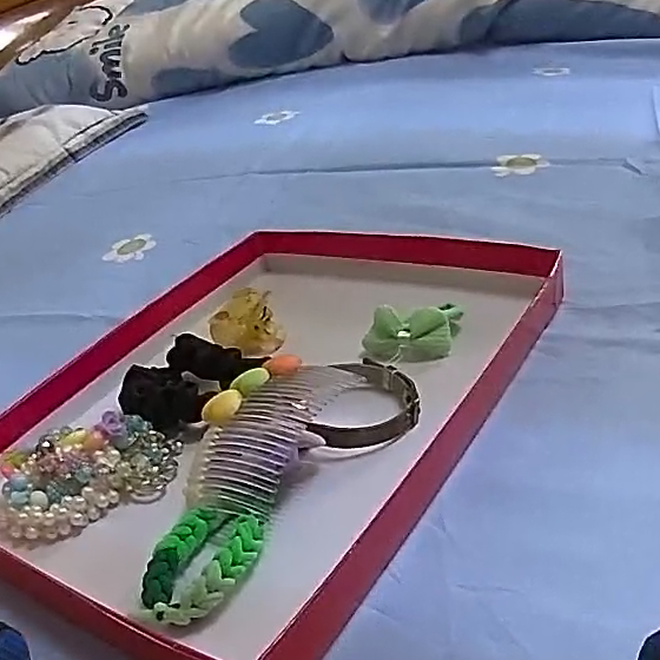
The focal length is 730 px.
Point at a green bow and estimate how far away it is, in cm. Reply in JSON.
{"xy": [421, 335], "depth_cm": 35.4}
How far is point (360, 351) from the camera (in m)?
0.375
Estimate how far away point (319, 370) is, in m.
0.338
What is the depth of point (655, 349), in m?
0.328
